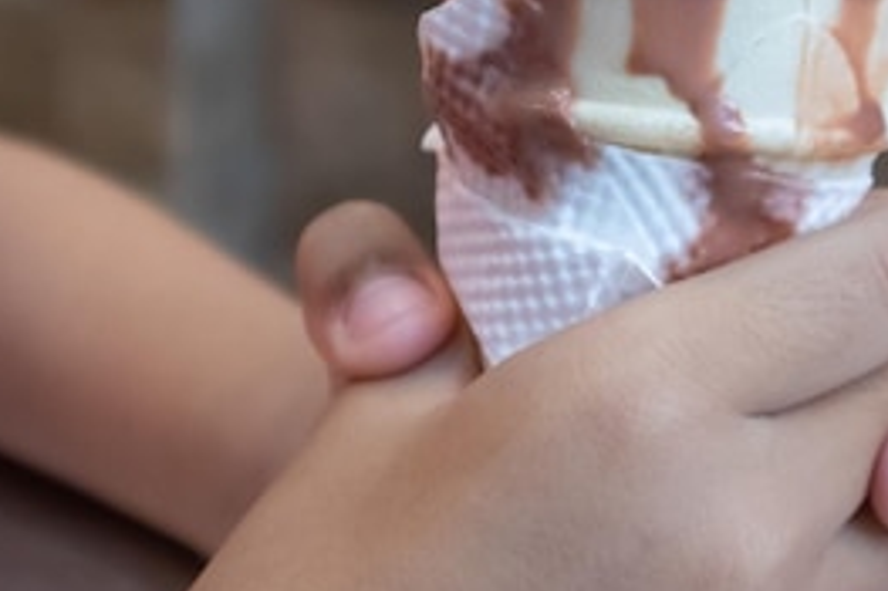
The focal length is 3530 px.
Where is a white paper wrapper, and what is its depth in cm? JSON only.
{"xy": [575, 204], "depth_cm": 38.2}
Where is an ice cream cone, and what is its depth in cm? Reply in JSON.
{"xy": [656, 1], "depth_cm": 37.3}
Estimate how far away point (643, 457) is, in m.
0.375
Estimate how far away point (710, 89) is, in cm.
37.4
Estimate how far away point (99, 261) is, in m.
0.536
